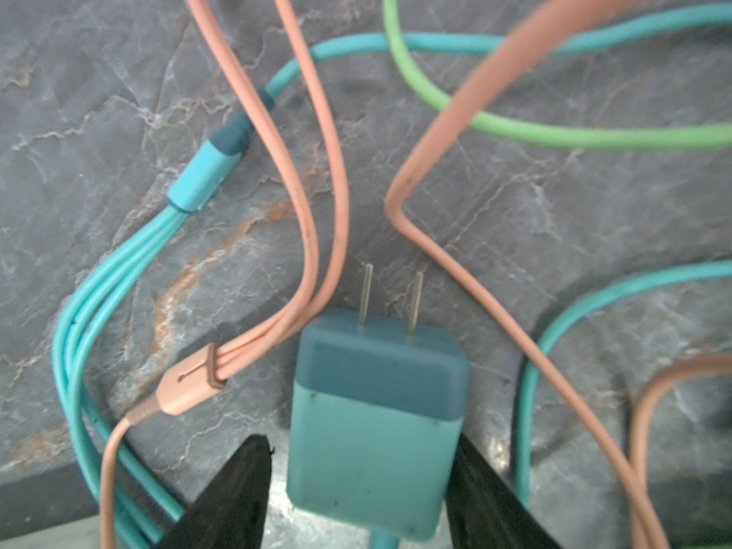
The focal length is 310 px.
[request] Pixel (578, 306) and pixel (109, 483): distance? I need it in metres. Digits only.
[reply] 0.161
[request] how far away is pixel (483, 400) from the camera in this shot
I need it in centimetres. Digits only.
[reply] 9.6
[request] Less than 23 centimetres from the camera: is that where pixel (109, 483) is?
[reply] Yes.
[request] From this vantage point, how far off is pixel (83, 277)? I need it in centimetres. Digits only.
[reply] 10.8
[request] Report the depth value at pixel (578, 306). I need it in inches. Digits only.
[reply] 3.5
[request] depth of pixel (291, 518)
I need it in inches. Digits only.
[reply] 4.2
